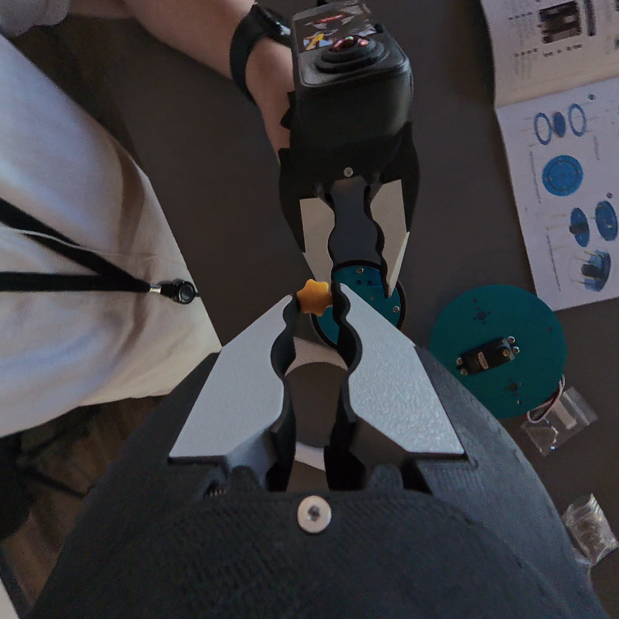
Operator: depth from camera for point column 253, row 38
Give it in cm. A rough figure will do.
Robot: 22cm
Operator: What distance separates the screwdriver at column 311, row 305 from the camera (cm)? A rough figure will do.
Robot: 13cm
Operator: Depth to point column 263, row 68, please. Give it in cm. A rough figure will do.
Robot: 22cm
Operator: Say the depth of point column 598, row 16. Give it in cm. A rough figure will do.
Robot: 26cm
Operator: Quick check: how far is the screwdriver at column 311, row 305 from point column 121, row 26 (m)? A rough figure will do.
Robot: 0.39m
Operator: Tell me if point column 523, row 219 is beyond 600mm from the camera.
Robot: No
